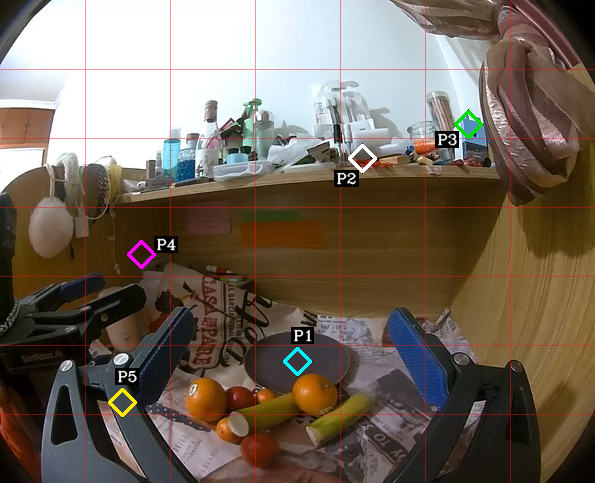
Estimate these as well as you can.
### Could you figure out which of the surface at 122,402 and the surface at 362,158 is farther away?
surface at 362,158

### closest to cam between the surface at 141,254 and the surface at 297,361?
surface at 297,361

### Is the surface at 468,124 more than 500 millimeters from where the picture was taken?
no

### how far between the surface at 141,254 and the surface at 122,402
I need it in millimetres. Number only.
602

